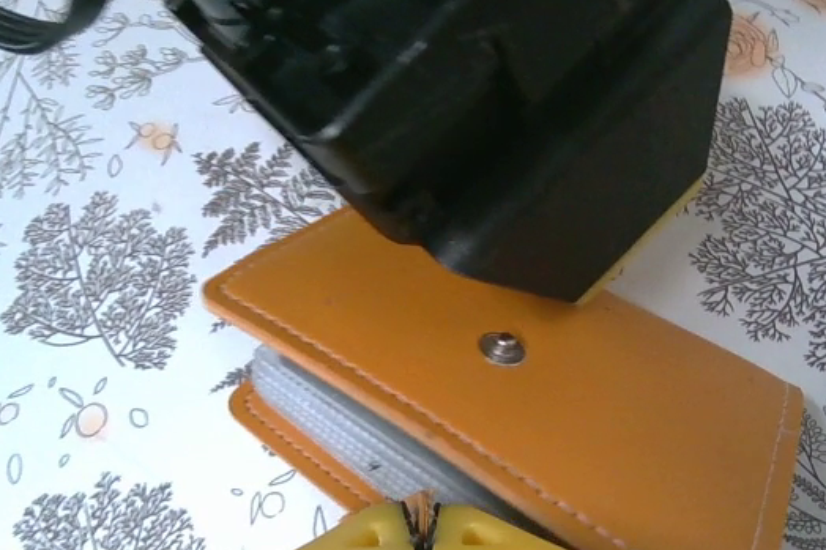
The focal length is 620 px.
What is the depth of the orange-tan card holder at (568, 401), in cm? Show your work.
True size ≈ 10.5 cm
Opposite edges: (313, 224), (783, 533)
Size in pixels = √((783 - 313)² + (533 - 224)²) = 562 px
Depth = focal length · true size / size in pixels = 620 · 10.5 / 562 = 11.6 cm
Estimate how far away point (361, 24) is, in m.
0.075
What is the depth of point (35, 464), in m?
0.160
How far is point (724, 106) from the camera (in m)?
0.182
